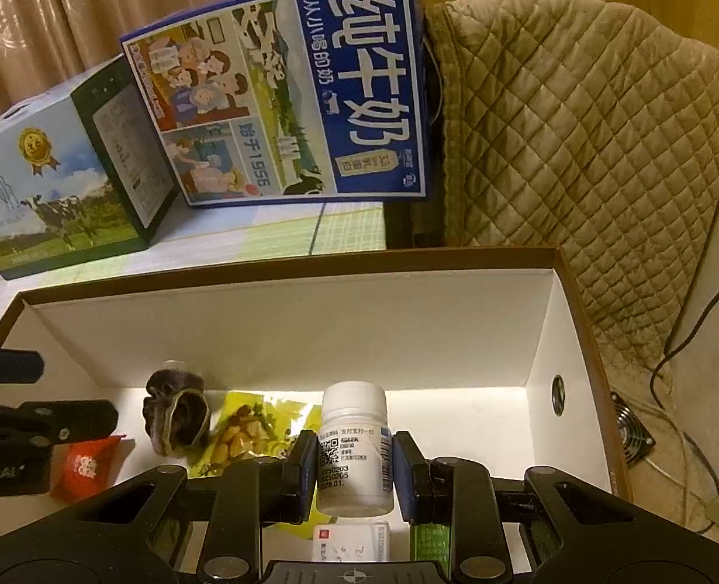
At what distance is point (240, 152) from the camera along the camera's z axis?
42.1cm

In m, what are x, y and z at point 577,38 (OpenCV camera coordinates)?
(0.220, -0.266, 0.352)

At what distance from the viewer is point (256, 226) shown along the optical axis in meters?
0.444

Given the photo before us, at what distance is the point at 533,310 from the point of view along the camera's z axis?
8.52 inches

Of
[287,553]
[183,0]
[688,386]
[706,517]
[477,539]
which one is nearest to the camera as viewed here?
[477,539]

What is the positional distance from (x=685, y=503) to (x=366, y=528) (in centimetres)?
54.7

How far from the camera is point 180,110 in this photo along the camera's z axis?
0.389 m

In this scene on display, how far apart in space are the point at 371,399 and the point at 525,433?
15.3 centimetres

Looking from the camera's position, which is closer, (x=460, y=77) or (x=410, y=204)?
(x=460, y=77)

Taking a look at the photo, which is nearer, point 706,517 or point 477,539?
point 477,539

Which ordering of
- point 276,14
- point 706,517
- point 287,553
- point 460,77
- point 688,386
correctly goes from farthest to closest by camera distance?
point 688,386 → point 706,517 → point 460,77 → point 276,14 → point 287,553

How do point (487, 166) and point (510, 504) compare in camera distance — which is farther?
point (487, 166)

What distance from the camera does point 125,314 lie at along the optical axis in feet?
0.798

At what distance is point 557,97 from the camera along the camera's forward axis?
0.389 m

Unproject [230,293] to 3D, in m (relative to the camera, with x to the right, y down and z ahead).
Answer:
(-0.068, 0.000, 0.224)

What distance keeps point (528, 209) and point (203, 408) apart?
38.2cm

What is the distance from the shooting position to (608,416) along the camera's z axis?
136 millimetres

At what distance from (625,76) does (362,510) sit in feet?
1.616

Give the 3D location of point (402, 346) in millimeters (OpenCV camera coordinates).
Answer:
(24, 31, 246)

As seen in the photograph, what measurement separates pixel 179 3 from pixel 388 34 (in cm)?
114.6

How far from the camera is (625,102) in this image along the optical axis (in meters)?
0.390

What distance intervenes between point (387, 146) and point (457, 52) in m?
0.114

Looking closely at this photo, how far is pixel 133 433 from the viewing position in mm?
285
